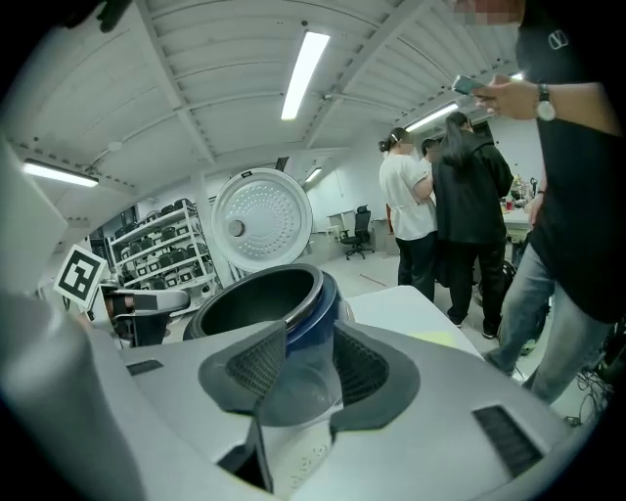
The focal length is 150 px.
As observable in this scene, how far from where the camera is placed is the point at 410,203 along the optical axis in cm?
86.4

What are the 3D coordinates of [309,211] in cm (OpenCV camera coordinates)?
(-0.1, -8.6, 35.0)

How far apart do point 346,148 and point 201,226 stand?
147.97 inches

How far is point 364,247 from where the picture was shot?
3.22 m

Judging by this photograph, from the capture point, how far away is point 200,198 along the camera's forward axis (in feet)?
7.86

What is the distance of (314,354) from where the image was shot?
0.14 meters

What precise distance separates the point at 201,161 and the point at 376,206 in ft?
12.61

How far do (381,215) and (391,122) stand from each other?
219.3 cm

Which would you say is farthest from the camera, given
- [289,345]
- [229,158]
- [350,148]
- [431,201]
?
[350,148]

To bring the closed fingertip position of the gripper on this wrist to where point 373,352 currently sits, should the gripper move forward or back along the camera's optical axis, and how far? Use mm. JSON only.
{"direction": "back", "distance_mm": 45}

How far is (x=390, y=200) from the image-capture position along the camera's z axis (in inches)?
38.66

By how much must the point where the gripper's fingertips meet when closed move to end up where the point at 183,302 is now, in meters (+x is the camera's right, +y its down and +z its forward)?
(-0.165, 0.022, 0.051)

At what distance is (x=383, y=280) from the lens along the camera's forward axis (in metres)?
1.94

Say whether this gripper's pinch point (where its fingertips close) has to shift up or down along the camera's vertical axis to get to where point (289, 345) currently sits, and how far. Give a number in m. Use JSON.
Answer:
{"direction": "down", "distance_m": 0.047}

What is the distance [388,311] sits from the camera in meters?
0.40

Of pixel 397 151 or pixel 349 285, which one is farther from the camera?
pixel 349 285

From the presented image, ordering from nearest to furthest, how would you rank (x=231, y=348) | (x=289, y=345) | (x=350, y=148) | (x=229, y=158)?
(x=231, y=348) < (x=289, y=345) < (x=229, y=158) < (x=350, y=148)

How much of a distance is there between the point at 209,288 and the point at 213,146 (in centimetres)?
255.6

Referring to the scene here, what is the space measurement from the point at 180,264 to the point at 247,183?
274.3 centimetres

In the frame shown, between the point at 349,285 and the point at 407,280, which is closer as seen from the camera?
the point at 407,280

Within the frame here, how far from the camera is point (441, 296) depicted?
1207 mm

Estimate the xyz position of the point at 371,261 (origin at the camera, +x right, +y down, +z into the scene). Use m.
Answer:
(1.165, 0.269, 2.675)

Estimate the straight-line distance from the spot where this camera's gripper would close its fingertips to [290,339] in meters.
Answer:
0.06

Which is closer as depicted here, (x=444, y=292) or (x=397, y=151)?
(x=397, y=151)

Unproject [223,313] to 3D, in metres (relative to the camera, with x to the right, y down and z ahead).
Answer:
(-0.179, 0.137, 0.266)

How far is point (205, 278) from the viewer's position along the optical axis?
2.07m

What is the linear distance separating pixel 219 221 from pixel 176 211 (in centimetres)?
258.6
